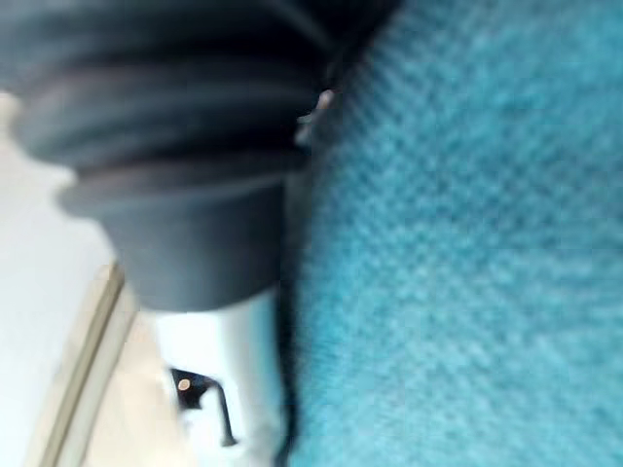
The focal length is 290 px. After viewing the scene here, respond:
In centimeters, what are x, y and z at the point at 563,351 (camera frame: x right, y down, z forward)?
(5.7, 2.4, 6.2)

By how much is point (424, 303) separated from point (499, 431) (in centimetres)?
3.6

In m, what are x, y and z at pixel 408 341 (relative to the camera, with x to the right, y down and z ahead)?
(0.032, 0.030, 0.090)

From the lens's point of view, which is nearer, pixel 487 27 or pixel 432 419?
pixel 487 27

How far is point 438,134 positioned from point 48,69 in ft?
0.349

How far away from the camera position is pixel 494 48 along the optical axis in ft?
0.233

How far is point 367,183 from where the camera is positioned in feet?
0.294

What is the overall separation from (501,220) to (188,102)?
86 millimetres

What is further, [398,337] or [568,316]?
[398,337]

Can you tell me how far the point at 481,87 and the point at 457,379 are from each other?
0.079 meters

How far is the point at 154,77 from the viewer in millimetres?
74

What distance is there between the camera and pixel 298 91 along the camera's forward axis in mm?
91

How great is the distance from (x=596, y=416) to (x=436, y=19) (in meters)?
0.098

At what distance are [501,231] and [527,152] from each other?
0.022 metres

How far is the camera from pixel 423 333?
0.282 ft

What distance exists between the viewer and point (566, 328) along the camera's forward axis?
0.061 meters

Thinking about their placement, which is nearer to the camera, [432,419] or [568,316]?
[568,316]

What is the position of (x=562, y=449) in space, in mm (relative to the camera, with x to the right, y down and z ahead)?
(57, 45, 61)

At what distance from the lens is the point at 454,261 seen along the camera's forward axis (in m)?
0.075

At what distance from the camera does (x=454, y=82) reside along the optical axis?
7.6cm

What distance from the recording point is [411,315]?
0.087 m
